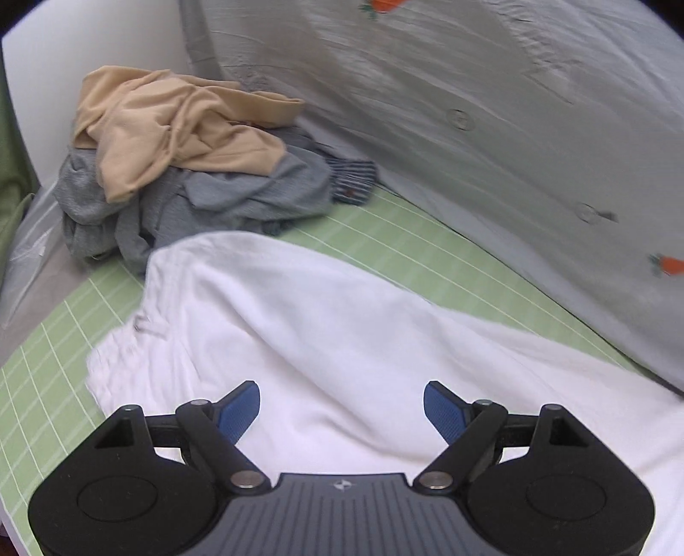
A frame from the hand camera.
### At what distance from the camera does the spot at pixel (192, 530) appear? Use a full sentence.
The image puts the spot at pixel (192, 530) at a depth of 4.2 centimetres.

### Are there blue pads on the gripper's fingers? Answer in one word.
Yes

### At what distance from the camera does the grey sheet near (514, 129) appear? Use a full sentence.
The z-distance from the camera to the grey sheet near (514, 129) is 27.5 centimetres.

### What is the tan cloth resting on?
The tan cloth is resting on a heap of grey cloth.

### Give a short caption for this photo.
White cloth spread over green checked fabric

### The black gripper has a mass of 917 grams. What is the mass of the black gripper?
The black gripper has a mass of 917 grams.

